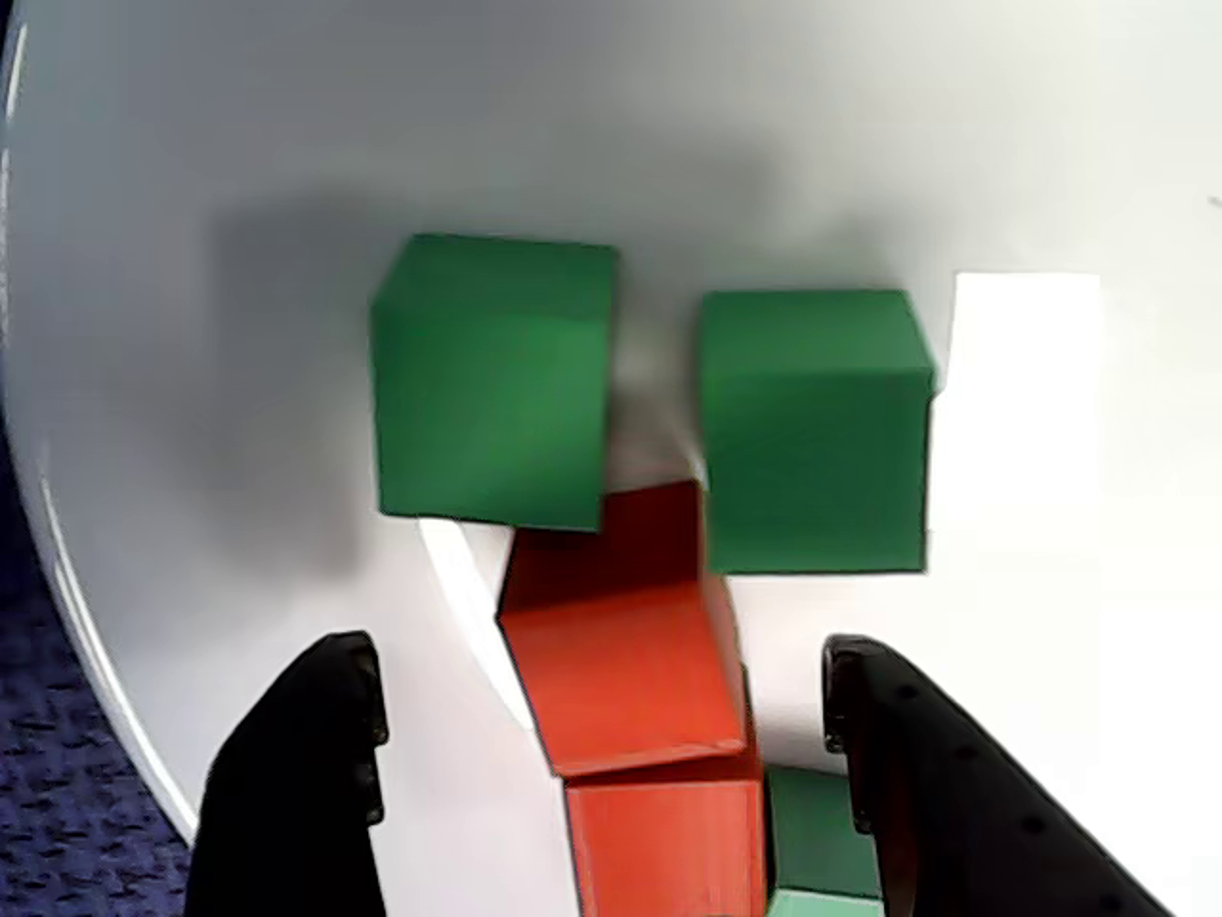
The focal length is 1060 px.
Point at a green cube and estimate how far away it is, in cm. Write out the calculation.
Pixel: (489, 329)
Edge pixels: (373, 373), (603, 389)
Apparent size = sqrt((603 - 373)^2 + (389 - 373)^2) = 231 px
Actual size: about 2.1 cm
Distance = focal length * actual size / apparent size = 1060 * 2.1 / 231 = 9.6 cm
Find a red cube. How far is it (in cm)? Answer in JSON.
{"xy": [617, 621], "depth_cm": 10.3}
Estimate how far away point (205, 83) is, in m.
0.096
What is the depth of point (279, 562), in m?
0.118
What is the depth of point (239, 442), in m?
0.112
